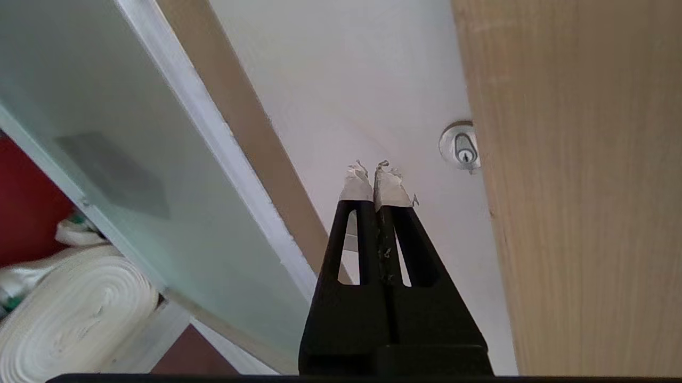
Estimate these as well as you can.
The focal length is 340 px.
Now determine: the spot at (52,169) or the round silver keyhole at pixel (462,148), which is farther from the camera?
spot at (52,169)
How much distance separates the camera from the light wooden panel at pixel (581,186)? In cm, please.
17.2
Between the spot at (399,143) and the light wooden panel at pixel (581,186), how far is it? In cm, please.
21.7
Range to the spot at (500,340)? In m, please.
0.493
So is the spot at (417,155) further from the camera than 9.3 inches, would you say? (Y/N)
Y.
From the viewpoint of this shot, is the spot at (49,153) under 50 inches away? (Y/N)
Y.
